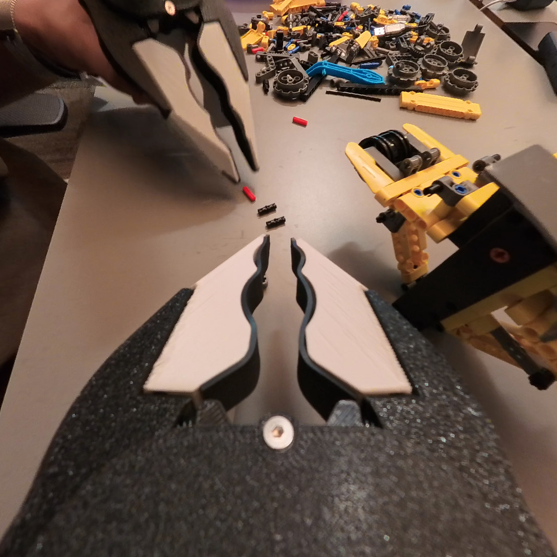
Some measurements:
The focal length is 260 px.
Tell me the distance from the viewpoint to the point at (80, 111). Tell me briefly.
Looks like 134.6 cm.
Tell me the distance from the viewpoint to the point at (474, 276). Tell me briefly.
Looks like 12.2 cm.
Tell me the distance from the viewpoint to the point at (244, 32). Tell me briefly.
Looks like 34.5 cm.
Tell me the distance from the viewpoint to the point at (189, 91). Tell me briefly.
Looks like 17.8 cm.
